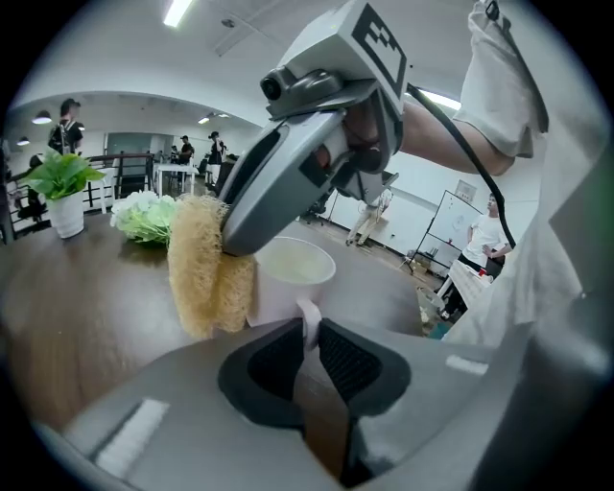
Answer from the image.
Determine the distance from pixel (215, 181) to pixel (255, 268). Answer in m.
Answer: 3.563 m
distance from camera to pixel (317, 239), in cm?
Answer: 46.3 cm
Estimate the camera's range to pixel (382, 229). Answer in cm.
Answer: 321.2 cm
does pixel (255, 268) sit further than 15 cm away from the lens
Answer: no
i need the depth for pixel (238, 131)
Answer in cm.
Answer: 339.9 cm
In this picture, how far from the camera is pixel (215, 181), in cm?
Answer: 268.6 cm
